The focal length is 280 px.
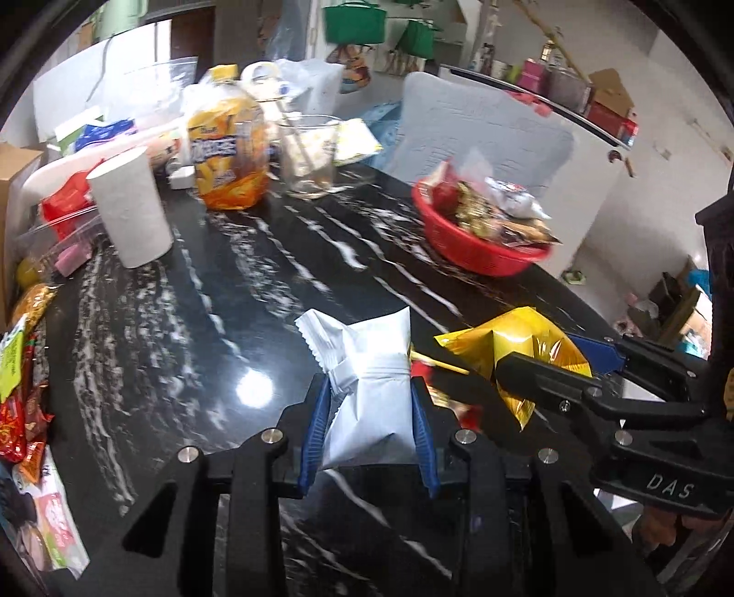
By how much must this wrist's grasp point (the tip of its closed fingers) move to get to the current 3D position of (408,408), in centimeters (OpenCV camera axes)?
(1.5, -0.1, -3.7)

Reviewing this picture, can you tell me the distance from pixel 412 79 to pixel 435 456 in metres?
0.77

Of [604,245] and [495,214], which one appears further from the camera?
[604,245]

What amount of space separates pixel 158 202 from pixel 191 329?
169mm

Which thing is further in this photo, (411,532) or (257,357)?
(257,357)

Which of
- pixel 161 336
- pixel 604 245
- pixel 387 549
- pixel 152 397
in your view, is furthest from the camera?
pixel 604 245

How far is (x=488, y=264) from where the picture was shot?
0.27m

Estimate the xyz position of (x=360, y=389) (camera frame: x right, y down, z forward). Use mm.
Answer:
(-2, 27, 95)

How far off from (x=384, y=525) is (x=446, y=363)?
137 millimetres

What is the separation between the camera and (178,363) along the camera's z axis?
193 mm

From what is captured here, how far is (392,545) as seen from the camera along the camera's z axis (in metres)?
0.13

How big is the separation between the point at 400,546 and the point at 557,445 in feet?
0.51

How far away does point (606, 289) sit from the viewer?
1601 mm

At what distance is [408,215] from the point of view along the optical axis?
0.37 metres

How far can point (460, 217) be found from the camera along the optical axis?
279 mm

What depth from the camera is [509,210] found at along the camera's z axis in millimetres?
270

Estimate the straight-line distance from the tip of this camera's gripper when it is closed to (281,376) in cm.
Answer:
9.6

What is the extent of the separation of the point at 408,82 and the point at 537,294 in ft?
1.98

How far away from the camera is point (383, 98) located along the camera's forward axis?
173.7cm

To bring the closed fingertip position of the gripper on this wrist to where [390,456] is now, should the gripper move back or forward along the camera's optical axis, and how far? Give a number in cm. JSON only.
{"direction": "back", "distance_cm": 3.7}

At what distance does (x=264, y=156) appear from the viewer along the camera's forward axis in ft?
1.03

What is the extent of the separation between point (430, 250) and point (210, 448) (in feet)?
0.98

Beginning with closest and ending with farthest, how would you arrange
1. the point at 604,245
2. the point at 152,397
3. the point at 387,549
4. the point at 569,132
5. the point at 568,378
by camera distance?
the point at 568,378 < the point at 387,549 < the point at 152,397 < the point at 569,132 < the point at 604,245

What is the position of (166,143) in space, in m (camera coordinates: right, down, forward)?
(-0.376, -0.315, 0.359)

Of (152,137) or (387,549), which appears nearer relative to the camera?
(387,549)

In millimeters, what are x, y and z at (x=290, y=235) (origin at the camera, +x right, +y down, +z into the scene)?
(-87, -86, 309)

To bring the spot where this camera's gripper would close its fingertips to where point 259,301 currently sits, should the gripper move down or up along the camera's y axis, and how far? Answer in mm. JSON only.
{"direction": "up", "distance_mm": 43}
